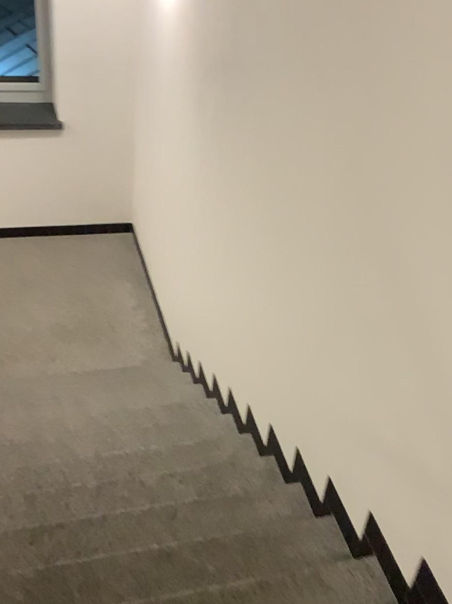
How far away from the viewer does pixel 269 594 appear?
7.85 feet

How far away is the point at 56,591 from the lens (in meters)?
2.47

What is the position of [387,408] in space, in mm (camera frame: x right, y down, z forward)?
(485, 319, 2406)

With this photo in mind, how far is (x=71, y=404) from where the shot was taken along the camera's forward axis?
443 cm

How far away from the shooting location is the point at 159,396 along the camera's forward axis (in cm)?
453

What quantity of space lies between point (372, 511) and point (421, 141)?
3.83ft

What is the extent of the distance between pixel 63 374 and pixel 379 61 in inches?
127

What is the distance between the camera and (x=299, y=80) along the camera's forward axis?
9.56 ft

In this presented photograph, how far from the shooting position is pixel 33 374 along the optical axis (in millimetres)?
4968

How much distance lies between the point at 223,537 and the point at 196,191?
2.28m

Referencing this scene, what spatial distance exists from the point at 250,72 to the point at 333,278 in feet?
3.93

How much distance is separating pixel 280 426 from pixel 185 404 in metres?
1.12

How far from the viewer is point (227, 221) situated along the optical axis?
158 inches

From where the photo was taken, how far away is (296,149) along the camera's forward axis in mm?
3004

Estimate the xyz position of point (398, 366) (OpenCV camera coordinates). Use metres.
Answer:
(0.50, 0.19, 2.32)

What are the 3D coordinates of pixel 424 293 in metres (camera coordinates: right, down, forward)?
(0.53, -0.02, 2.15)

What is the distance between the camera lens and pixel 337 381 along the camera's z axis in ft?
9.07
